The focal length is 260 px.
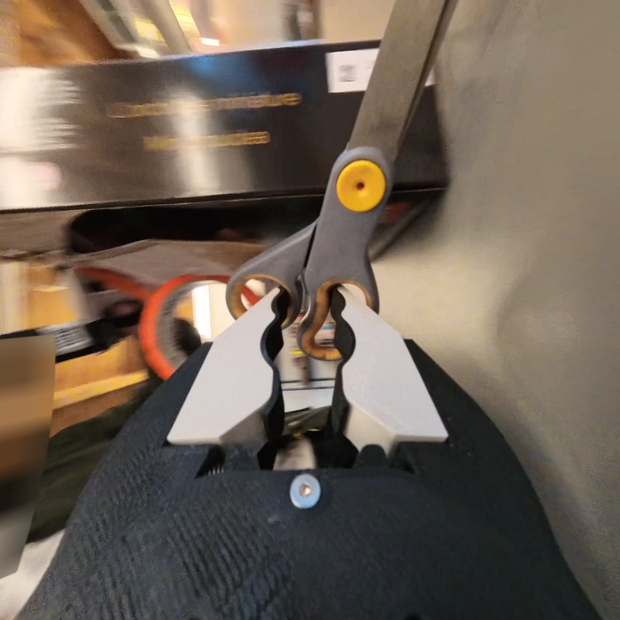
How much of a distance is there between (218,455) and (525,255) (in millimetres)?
94

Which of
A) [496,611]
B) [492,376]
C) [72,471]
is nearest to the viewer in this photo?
[496,611]

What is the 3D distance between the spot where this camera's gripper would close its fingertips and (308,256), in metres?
0.036

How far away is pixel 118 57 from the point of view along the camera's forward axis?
364.1 cm

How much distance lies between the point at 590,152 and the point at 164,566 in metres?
0.106

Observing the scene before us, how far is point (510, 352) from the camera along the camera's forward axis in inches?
3.07

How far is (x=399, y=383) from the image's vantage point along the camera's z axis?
0.254 feet

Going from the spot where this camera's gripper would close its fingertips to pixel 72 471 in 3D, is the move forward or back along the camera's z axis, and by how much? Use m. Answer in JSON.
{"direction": "forward", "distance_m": 0.190}

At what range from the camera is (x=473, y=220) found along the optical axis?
9.0cm

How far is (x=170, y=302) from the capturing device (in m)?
0.214

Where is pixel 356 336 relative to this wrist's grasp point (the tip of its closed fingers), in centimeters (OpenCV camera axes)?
(1.9, 2.3, -5.8)

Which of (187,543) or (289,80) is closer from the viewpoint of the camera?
(187,543)

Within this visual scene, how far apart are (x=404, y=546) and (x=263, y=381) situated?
4.9 cm

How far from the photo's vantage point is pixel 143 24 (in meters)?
2.852

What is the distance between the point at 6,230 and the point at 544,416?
227 mm

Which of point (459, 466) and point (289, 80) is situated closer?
point (459, 466)

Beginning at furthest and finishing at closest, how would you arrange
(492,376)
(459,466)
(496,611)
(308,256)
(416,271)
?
(416,271), (308,256), (492,376), (459,466), (496,611)

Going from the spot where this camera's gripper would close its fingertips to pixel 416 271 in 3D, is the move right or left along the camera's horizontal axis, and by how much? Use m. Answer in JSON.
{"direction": "right", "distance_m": 0.062}

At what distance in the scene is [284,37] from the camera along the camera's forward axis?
389.6 centimetres

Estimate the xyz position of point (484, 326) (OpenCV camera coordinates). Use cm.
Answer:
(6.0, 0.6, 8.9)

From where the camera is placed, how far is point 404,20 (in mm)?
77

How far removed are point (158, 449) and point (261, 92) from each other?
0.128 metres

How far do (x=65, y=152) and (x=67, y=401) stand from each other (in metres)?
3.191

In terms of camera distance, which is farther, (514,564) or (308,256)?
(308,256)

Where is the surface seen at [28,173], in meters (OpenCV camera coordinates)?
(-0.119, -0.058, 0.110)

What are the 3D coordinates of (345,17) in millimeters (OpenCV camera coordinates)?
(38, -321, 285)

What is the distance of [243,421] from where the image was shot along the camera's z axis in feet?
0.218
